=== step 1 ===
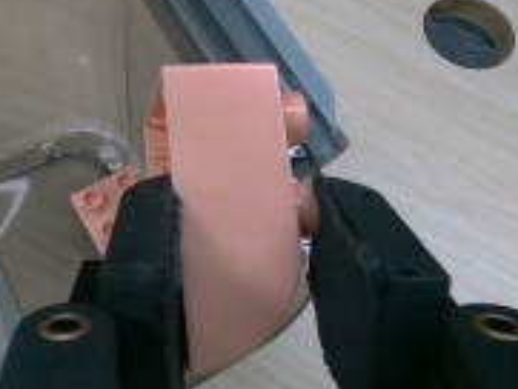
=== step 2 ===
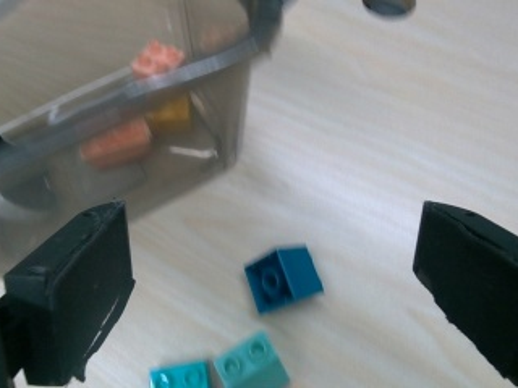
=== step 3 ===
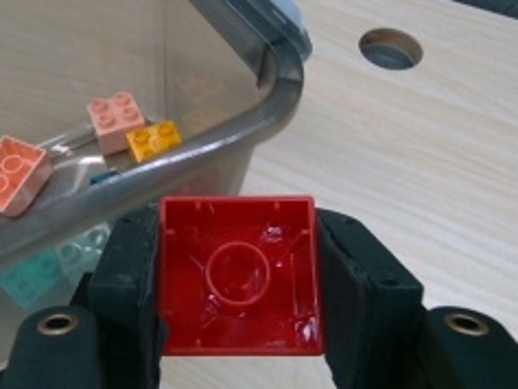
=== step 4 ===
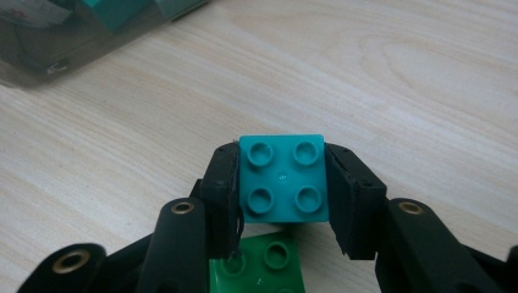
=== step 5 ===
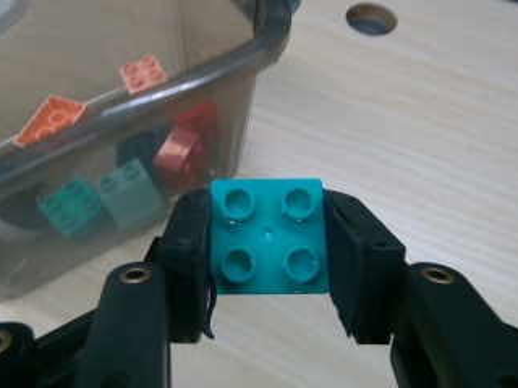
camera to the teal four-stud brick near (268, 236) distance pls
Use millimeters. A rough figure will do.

About 96 mm.

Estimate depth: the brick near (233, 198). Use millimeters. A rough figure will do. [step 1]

About 93 mm.

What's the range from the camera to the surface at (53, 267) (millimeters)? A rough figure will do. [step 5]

About 203 mm.

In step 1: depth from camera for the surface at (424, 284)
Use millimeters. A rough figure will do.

About 69 mm.

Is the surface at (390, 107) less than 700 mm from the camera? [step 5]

Yes.

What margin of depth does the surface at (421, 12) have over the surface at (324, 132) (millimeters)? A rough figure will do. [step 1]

About 183 mm.

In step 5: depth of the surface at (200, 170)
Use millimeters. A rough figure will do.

About 213 mm.

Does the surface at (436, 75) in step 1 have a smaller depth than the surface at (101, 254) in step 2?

No.

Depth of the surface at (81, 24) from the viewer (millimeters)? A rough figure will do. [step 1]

About 235 mm.

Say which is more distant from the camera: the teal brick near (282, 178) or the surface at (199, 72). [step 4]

The surface at (199, 72).

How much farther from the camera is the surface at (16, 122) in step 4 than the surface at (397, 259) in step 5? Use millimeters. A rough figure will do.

74 mm.

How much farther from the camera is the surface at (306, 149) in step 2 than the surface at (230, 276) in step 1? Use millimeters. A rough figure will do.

177 mm.

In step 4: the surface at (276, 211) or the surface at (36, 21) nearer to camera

The surface at (276, 211).

